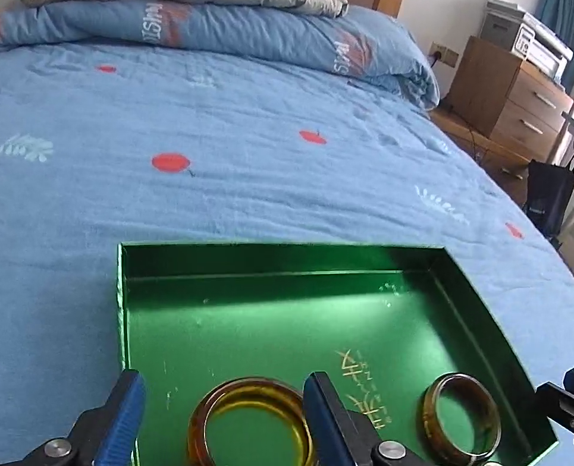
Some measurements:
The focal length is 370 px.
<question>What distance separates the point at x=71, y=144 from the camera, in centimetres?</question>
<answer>~37.4 centimetres</answer>
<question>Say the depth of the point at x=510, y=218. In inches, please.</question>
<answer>~24.1 inches</answer>
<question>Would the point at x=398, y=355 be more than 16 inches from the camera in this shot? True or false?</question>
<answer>false</answer>
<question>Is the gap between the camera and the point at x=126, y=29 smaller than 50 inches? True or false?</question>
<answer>true</answer>
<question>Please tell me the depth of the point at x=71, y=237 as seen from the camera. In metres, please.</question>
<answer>~0.261 metres</answer>
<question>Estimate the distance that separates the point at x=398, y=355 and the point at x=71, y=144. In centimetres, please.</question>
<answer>~41.1 centimetres</answer>
